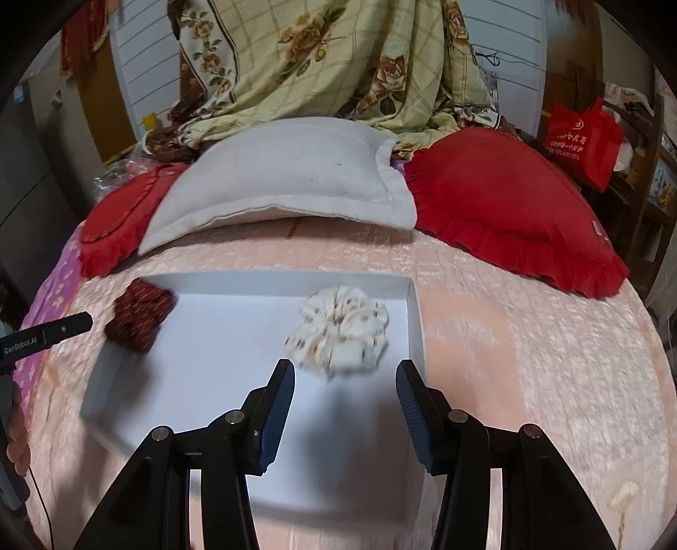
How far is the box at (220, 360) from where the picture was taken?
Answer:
approx. 0.226 metres
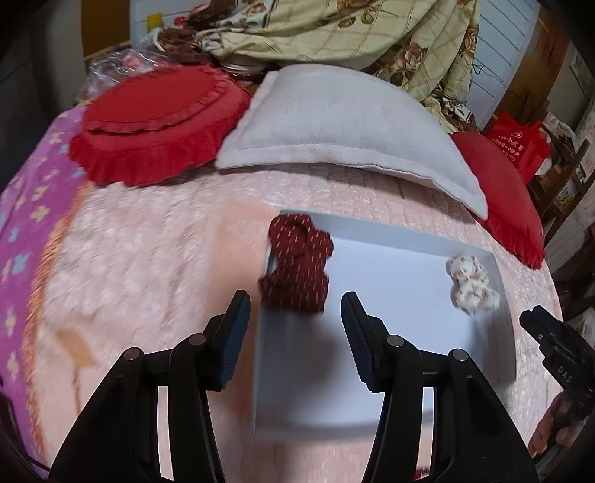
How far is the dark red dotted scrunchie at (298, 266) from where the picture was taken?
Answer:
approx. 0.184 metres
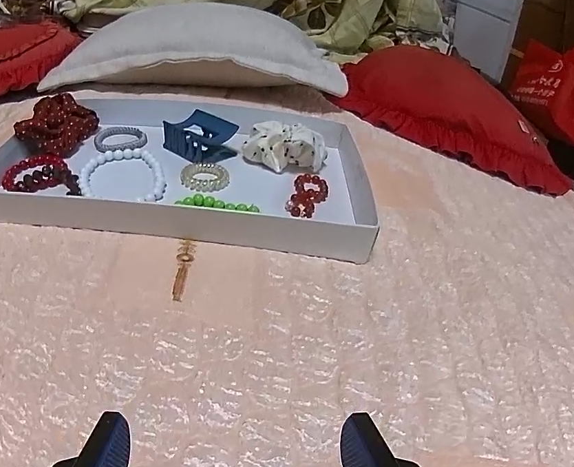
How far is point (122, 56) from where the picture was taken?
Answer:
approx. 0.524 metres
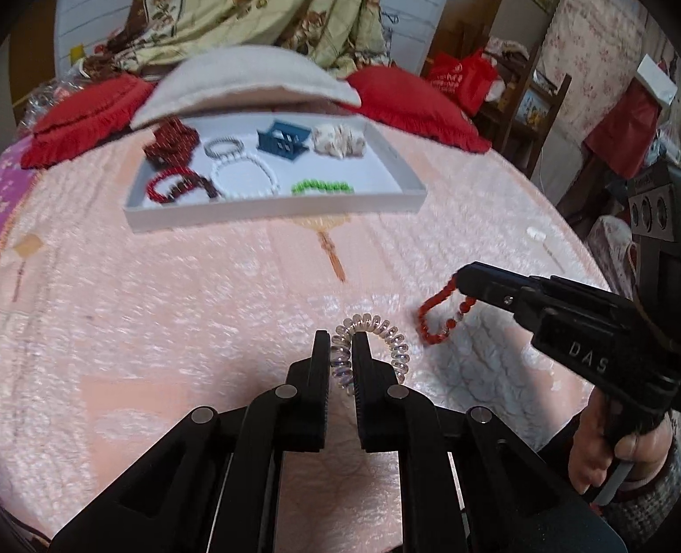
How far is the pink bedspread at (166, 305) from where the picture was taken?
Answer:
approx. 0.185 metres
